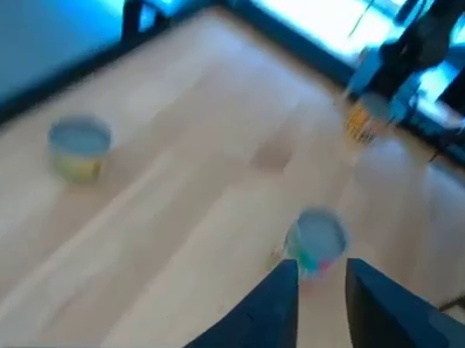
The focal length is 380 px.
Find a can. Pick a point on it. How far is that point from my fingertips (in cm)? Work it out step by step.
Where the fingertips would meet: at (318, 275), depth ≈ 11.0 cm
Can: at (78, 134), depth ≈ 42.5 cm
Ahead = object depth - fingertip depth = 42.5 - 11.0 = 31.5 cm
Right of the fingertips ≈ -24.2 cm
Down from the fingertips ≈ -10.4 cm
Total distance = √(ahead² + right² + down²) = √(31.5² + (-24.2)² + (-10.4)²) = 41.1 cm
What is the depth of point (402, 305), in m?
0.075
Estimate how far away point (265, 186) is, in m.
0.529
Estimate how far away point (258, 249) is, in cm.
46.7
